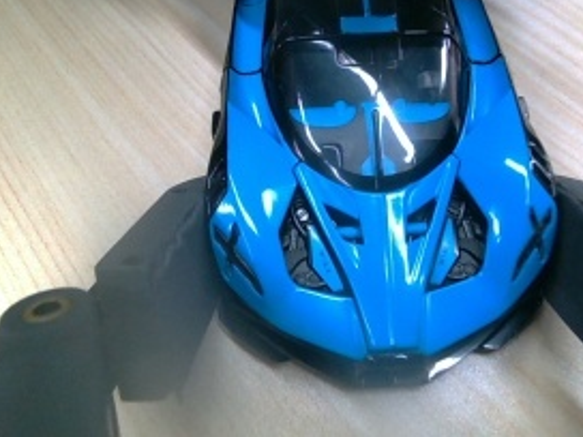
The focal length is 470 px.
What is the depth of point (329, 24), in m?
0.09
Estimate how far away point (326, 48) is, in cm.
8.6
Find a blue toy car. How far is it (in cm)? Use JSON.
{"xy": [380, 206], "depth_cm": 8.7}
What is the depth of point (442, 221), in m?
0.08
